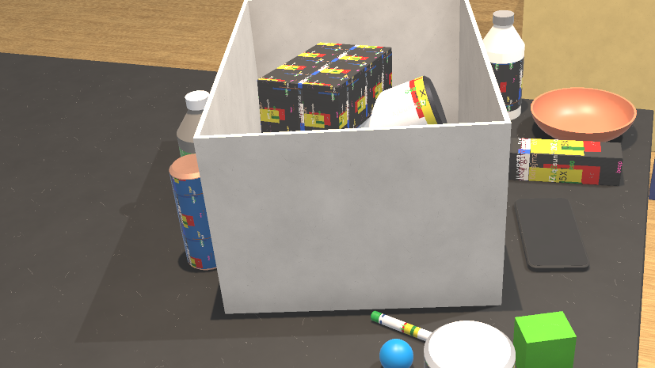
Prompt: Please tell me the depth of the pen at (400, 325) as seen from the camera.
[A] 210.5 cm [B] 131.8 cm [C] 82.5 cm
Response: [C]

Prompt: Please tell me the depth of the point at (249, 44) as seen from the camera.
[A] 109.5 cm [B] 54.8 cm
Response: [A]

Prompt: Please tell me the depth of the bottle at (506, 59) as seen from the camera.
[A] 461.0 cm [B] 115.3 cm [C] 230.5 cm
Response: [B]

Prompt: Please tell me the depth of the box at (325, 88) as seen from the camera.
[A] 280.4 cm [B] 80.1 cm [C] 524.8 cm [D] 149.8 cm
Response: [B]

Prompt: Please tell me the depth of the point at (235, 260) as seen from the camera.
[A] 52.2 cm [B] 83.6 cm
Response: [B]

